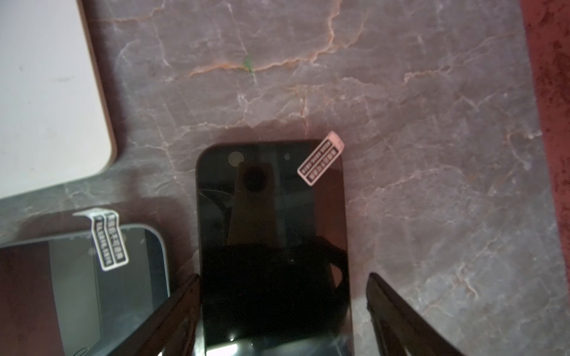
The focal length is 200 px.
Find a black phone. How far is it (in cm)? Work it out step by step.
Position in the image: (274, 260)
Opposite edges: (200, 254), (346, 247)
Size in the image = sqrt((346 - 200)^2 + (254 - 247)^2) = 146 px
True size ≈ 7.1 cm
Distance = focal length * true size / size in the image = 200 * 7.1 / 146 = 9.7 cm
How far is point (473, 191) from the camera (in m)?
0.13
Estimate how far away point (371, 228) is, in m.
0.11
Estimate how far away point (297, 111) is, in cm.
11.1
